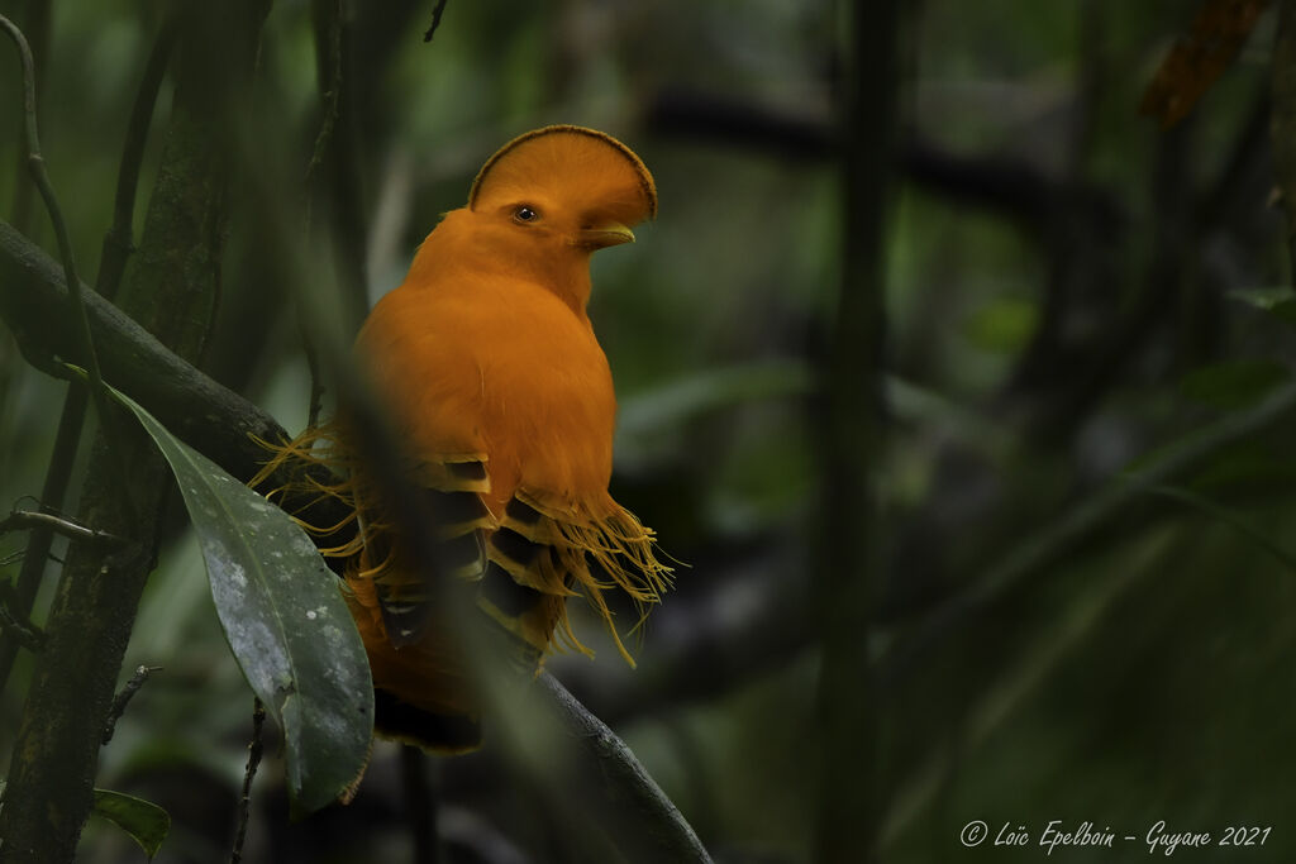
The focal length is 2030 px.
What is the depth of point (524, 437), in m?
0.85
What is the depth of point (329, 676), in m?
0.75
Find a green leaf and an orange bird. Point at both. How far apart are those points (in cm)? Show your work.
Green leaf: pixel (281, 621), depth: about 76.1 cm
Orange bird: pixel (495, 426), depth: about 84.3 cm
Difference across the image: about 10.4 cm
Depth difference = 84.3 - 76.1 = 8.2 cm
Distance = sqrt(difference across the image^2 + depth difference^2) = sqrt(10.4^2 + 8.2^2) = 13.2 cm
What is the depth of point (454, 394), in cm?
83.8
